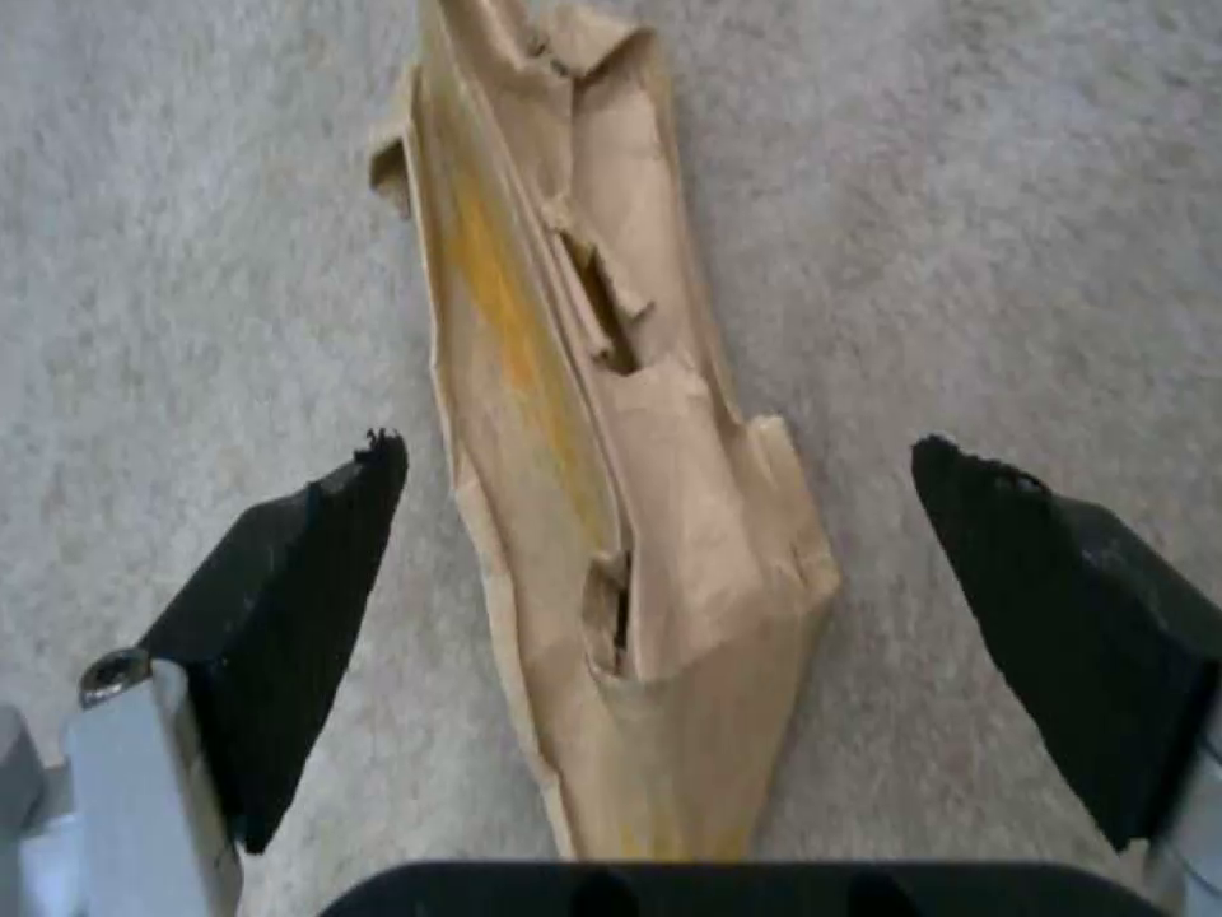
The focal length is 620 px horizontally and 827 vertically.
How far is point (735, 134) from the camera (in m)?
0.190
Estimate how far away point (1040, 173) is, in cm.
17.0
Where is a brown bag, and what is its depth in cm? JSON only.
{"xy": [660, 575], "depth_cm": 13.6}
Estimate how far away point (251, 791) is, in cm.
7.3
